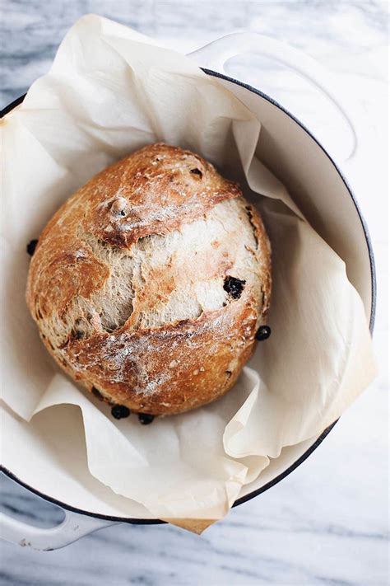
The span of the loaf of bread at pixel (152,282) from edge to edge is 16.5 centimetres.
The 3D distance between the dutch oven handle at pixel (288,58) and the loaf of bread at pixel (152,282) comes to 15.6 centimetres.
The estimated depth of the dutch oven handle at pixel (288,58) from the camera is 57.9 centimetres.
